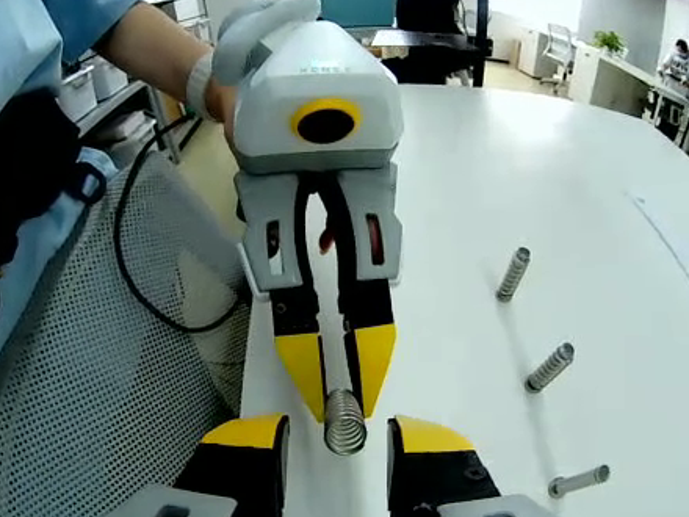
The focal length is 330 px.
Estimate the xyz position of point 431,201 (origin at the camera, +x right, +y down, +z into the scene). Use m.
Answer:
(0.105, -0.069, 0.387)

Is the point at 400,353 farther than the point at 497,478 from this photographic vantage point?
Yes

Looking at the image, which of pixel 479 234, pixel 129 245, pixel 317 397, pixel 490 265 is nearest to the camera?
pixel 317 397

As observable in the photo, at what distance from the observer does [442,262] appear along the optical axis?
1.044 feet

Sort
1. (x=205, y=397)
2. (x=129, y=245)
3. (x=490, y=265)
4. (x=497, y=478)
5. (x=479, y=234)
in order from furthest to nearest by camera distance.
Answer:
(x=479, y=234) → (x=490, y=265) → (x=205, y=397) → (x=129, y=245) → (x=497, y=478)

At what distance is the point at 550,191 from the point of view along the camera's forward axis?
15.72 inches

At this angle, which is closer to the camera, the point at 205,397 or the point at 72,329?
the point at 72,329

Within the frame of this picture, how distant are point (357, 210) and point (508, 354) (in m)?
0.185

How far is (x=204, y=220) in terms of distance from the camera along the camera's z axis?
11.46 inches

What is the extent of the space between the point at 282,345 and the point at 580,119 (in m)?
0.866

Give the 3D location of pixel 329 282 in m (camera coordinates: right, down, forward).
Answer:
(-0.014, 0.022, 0.306)

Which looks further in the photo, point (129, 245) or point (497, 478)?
point (129, 245)

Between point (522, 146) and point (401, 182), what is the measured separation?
265 millimetres

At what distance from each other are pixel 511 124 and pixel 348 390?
0.615 metres

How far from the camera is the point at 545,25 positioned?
317.9cm

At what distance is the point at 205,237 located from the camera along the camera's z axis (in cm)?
29.5

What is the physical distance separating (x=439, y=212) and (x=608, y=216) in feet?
0.883

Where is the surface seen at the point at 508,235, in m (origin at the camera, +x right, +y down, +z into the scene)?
(0.184, -0.025, 0.340)

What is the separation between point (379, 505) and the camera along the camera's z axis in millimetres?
173

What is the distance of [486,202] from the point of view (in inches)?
15.02

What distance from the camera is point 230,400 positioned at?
262mm

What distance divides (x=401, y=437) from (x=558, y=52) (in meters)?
4.788

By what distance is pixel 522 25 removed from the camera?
3.304 metres
